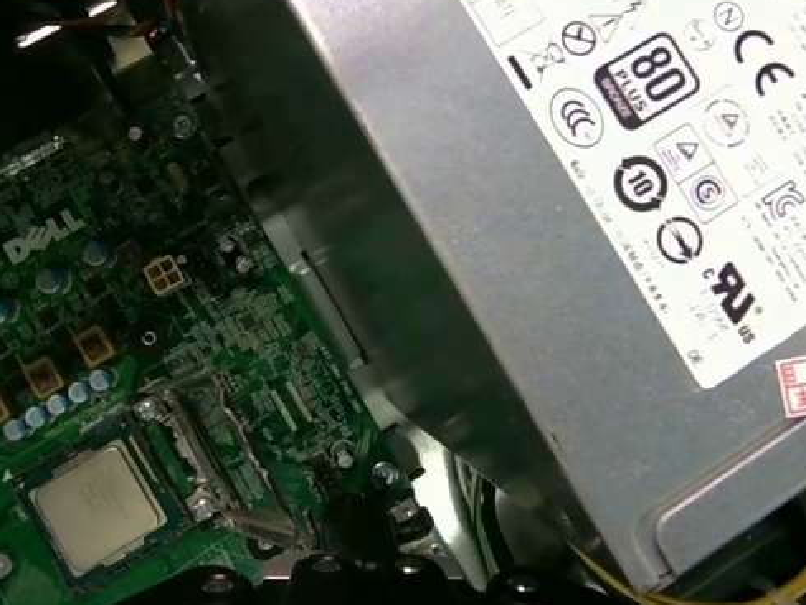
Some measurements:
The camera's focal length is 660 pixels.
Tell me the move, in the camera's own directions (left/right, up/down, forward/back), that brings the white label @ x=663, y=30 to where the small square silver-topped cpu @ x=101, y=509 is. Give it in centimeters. 10.9 cm to the left, 10.8 cm down and 11.9 cm forward
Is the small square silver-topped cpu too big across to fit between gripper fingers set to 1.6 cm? yep
